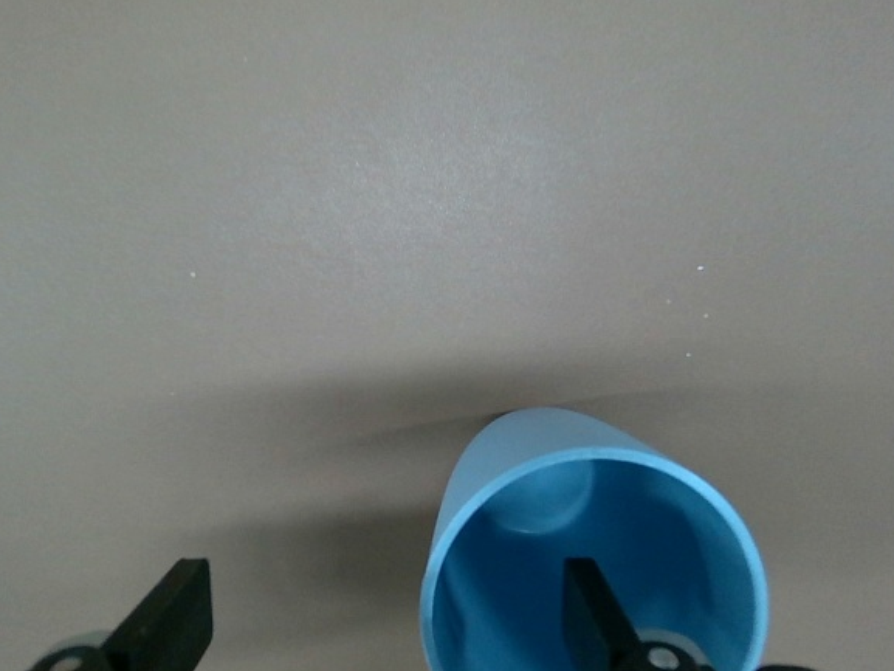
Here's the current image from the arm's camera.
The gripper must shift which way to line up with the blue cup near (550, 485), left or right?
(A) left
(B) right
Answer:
(B) right
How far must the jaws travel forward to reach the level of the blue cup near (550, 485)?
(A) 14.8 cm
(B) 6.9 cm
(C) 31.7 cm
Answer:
(B) 6.9 cm
